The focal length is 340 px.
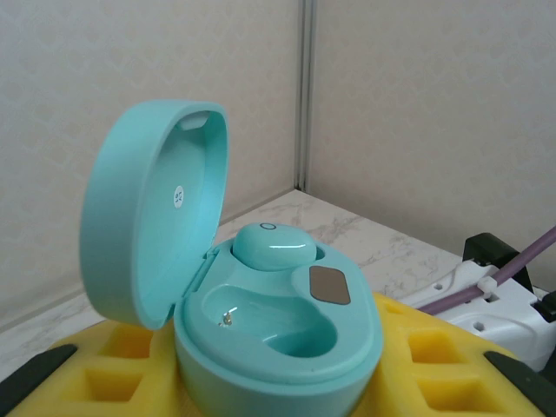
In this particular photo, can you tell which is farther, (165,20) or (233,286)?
(165,20)

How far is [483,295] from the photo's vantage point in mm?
204

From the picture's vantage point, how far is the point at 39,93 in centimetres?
51.2

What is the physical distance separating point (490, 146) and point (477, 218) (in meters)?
0.167

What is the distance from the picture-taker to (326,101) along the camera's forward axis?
3.066 ft

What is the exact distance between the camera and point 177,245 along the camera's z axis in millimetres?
81

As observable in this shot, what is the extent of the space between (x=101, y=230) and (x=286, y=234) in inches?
1.76

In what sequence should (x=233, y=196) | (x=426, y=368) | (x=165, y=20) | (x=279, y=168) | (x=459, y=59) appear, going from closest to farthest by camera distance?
1. (x=426, y=368)
2. (x=165, y=20)
3. (x=459, y=59)
4. (x=233, y=196)
5. (x=279, y=168)

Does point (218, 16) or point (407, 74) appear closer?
point (218, 16)

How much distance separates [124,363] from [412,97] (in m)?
0.837

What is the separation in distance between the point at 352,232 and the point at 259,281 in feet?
2.578

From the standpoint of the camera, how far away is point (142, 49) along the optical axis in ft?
1.966

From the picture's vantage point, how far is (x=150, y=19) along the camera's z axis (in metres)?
0.591

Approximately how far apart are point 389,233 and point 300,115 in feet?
1.368

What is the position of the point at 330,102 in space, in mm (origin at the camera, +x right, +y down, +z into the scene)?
(149, -287, 928)

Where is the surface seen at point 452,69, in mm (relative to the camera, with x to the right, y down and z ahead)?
(364, -285, 694)

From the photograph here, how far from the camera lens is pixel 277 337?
6.4 centimetres

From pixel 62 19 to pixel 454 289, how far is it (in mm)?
616

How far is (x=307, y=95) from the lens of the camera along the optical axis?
951 millimetres

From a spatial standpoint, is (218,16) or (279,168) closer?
(218,16)

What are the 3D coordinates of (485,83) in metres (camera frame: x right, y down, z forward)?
(0.413, -0.245, 0.663)

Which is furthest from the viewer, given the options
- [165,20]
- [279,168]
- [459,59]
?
[279,168]

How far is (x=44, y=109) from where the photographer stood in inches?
20.66
